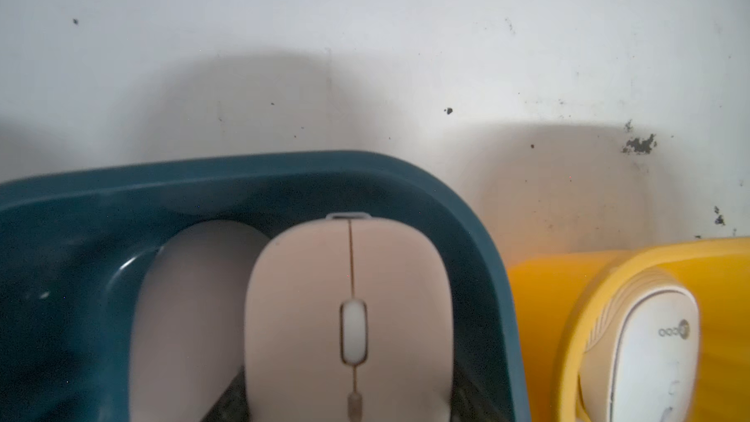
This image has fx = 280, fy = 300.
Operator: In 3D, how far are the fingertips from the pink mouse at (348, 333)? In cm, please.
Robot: 3.3 cm
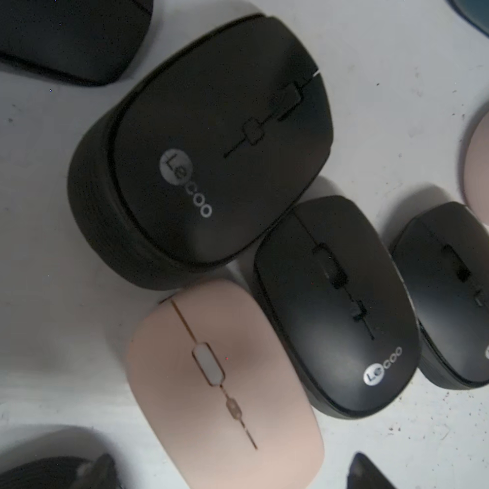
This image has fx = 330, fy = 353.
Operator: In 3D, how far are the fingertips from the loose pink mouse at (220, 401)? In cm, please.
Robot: 2.6 cm
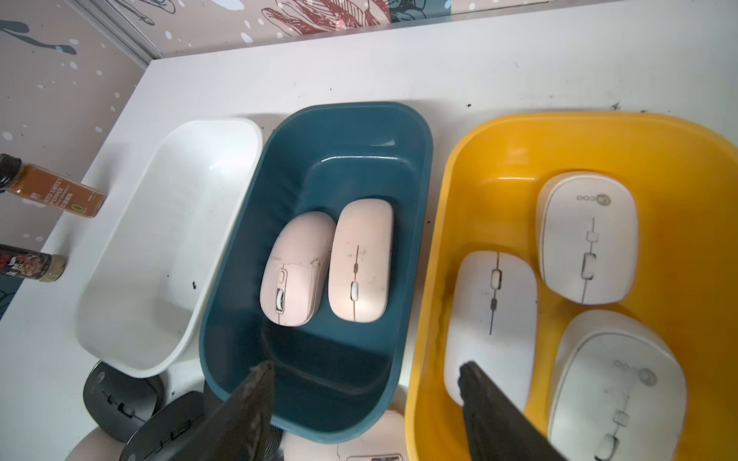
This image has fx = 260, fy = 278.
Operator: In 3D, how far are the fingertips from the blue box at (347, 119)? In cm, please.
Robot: 22.1 cm
